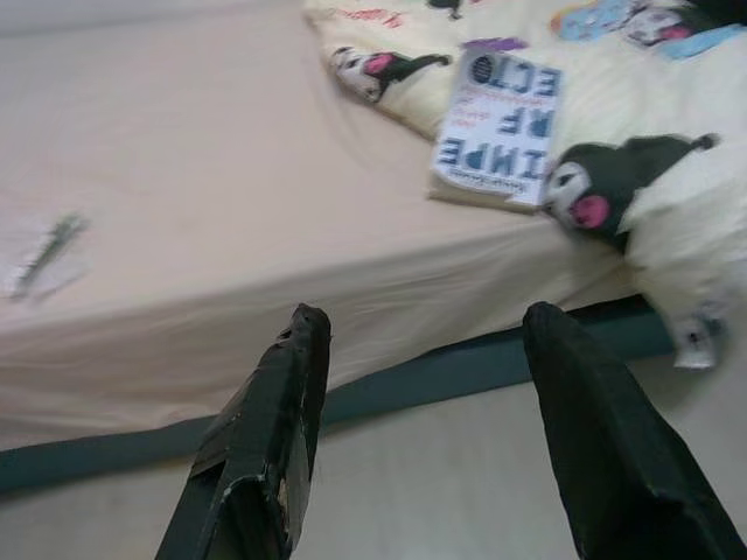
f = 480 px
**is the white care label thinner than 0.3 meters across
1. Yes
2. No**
1

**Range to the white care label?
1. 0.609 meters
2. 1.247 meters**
1

